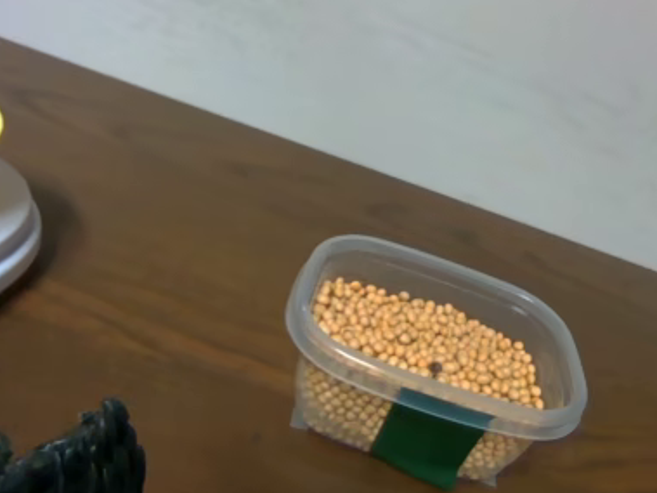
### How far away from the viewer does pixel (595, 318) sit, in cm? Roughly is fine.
Roughly 48 centimeters from the viewpoint.

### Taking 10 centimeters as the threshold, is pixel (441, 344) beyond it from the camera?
yes

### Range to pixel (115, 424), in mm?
Roughly 97 millimeters from the viewpoint.

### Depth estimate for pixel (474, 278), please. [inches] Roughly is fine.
About 13 inches.

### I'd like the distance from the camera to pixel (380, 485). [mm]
Around 280 millimeters.

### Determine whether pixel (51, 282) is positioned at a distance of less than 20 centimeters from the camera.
no

